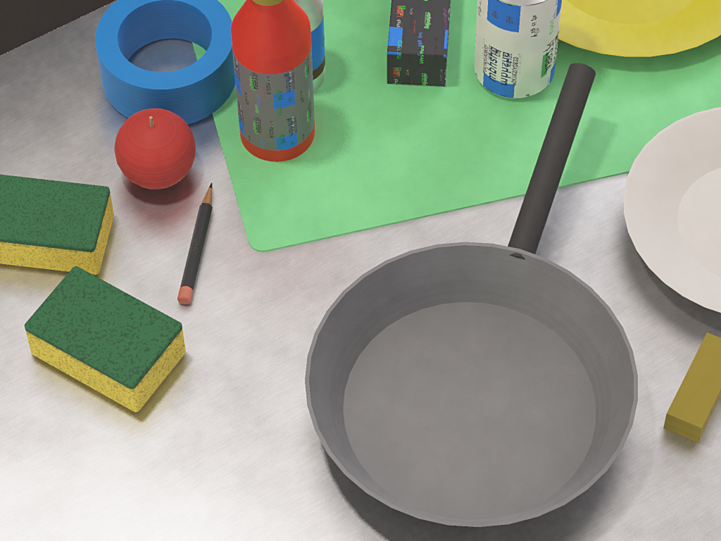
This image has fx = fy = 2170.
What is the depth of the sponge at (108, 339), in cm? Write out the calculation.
Actual span ≈ 10.7 cm
Opposite edges: (43, 302), (168, 373)
Apparent span = √((168 − 43)² + (373 − 302)²) = 144 px
Distance from the camera = focal length × actual span / apparent span = 2170 × 10.7 / 144 = 161.2 cm
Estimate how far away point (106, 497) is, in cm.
155.9
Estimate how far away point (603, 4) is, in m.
1.81
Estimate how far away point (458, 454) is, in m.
1.57
